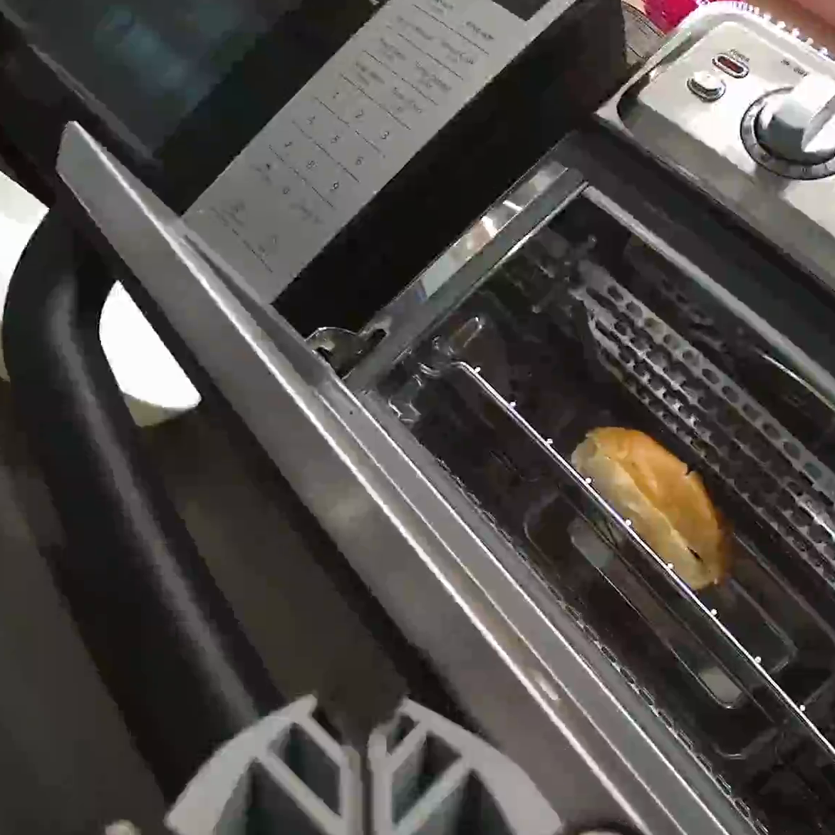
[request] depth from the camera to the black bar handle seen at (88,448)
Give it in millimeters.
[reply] 167 millimeters.
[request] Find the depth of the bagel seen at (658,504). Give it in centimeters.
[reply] 32.3 centimeters.
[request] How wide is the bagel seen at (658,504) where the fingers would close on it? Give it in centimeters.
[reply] 3.9 centimeters.
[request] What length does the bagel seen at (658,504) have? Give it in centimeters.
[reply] 9.7 centimeters.
